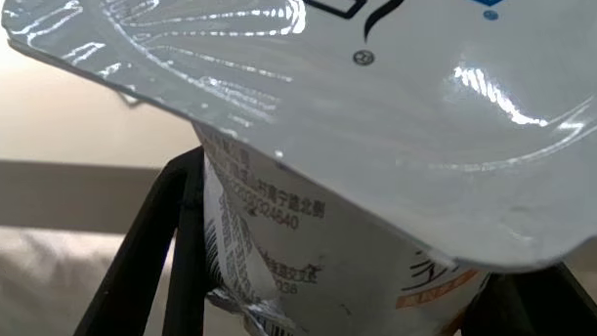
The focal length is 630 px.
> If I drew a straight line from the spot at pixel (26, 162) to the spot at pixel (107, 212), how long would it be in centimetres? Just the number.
7.9
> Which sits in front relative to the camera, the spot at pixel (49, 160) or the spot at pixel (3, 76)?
spot at pixel (49, 160)
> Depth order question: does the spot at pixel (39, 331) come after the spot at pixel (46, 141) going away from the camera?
Yes.
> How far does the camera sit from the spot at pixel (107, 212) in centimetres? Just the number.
54.8
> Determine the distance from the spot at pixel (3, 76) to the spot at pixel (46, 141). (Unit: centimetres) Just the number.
12.0
